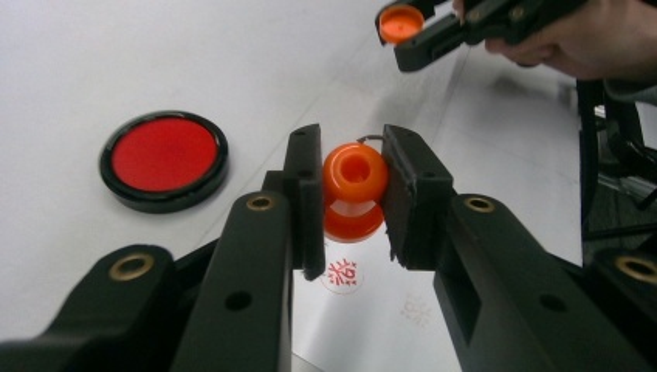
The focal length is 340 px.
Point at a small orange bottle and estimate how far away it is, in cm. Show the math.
Location: (354, 165)
Opposite edges: (354, 143), (354, 241)
Size in the image = 241 - 143 = 98 px
True size ~ 3.0 cm
Distance = focal length * true size / size in the image = 340 * 3.0 / 98 = 10.4 cm
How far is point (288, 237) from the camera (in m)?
0.067
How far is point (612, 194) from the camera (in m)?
1.230
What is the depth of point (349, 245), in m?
0.186
